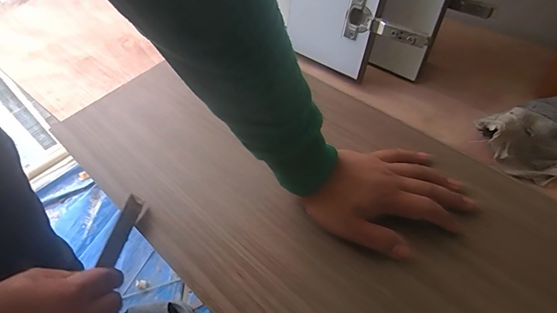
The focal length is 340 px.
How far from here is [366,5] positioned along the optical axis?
46.7 cm

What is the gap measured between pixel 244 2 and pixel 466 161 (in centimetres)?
29.9

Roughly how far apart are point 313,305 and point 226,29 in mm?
246

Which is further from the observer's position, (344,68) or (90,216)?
(90,216)

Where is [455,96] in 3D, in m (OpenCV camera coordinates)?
(0.270, -0.092, 0.513)

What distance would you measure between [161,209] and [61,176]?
1054mm

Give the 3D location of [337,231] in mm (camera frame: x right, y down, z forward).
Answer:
(58, 73, 334)

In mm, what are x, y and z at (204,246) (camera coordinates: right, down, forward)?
(-77, 93, 363)

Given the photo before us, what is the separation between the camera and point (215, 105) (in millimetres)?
303

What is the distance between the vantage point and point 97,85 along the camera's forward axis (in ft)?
1.924

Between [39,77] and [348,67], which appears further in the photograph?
[39,77]

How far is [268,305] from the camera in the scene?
0.318m

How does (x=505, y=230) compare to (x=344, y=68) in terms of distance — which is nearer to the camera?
(x=505, y=230)

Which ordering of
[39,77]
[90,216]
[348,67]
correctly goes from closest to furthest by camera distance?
[348,67], [39,77], [90,216]

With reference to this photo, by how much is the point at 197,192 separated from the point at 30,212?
283 millimetres

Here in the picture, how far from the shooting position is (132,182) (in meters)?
0.426

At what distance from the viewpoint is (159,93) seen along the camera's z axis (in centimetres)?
52.3

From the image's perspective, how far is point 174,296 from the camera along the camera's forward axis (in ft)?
3.164

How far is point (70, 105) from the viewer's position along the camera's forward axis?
558mm

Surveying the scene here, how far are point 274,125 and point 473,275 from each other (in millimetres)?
230

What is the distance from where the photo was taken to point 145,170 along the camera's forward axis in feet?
1.423

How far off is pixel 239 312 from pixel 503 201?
11.38 inches

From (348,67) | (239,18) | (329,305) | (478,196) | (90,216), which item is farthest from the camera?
(90,216)
